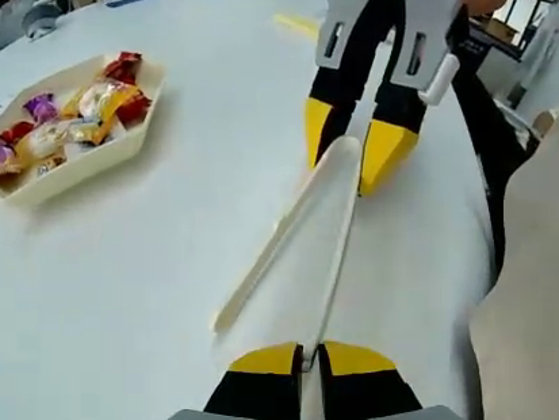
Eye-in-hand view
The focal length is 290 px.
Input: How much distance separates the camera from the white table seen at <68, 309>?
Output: The camera sees the white table seen at <68, 309> at a depth of 12.1 cm.
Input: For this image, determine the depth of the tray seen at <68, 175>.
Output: The z-distance from the camera to the tray seen at <68, 175> is 15.4 cm.
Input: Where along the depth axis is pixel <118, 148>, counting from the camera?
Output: From the lens, pixel <118, 148> is about 16.9 cm away.
